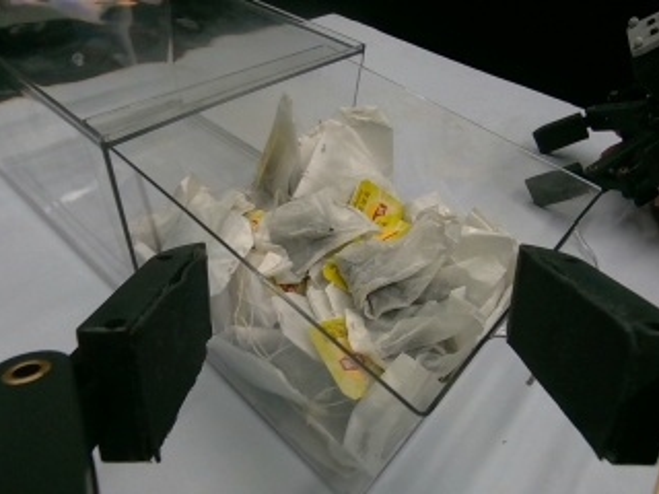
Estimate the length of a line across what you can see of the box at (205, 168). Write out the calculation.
Physical span ≈ 18.7 cm
Opposite edges: (110, 284), (321, 29)
Span in the image = √((321 - 110)² + (284 - 29)²) = 331 px
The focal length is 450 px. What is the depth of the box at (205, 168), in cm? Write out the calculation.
Distance = focal length · physical span / span in the image = 450 · 18.7 / 331 = 25.4 cm
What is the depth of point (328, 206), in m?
0.207
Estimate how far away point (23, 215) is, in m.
0.280
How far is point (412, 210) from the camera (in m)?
0.241
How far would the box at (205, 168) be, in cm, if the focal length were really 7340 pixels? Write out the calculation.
Distance = focal length · physical span / span in the image = 7340 · 18.7 / 331 = 414.7 cm
